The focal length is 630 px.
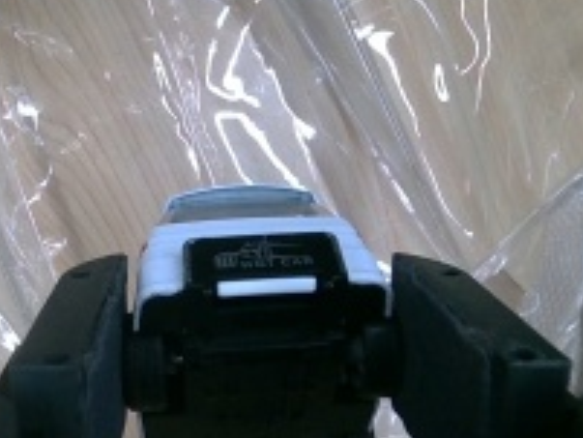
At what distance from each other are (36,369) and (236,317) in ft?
0.108

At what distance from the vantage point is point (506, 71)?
0.341 metres

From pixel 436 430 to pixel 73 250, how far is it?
0.666 feet

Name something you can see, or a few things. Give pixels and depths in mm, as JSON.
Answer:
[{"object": "small black-and-white toy car", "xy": [250, 332], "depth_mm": 92}]

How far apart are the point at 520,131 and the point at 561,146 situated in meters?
0.024

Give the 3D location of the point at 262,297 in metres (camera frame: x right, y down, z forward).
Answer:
(-0.004, 0.011, 0.091)

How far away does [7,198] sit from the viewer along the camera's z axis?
0.823ft

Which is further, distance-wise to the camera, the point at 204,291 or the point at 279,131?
the point at 279,131

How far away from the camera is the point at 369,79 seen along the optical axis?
315 millimetres

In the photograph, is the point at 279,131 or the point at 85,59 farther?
the point at 279,131

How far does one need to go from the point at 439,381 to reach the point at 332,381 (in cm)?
1.8

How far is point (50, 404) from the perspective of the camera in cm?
6.6

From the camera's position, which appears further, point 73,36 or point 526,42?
point 526,42

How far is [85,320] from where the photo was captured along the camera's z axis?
7.8 cm

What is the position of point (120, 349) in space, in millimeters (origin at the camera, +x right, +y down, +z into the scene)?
(-25, 19, 88)

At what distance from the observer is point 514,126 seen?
1.098 ft

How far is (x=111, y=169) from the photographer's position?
10.51 inches

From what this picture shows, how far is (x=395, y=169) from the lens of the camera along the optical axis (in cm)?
30.9
